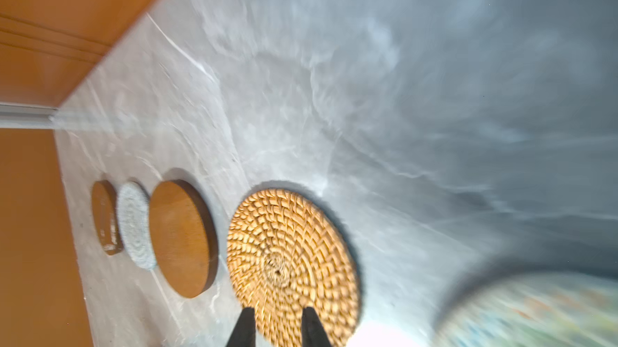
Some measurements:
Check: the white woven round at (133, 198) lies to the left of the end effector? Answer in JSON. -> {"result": true}
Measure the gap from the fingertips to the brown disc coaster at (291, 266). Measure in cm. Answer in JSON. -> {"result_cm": 5.6}
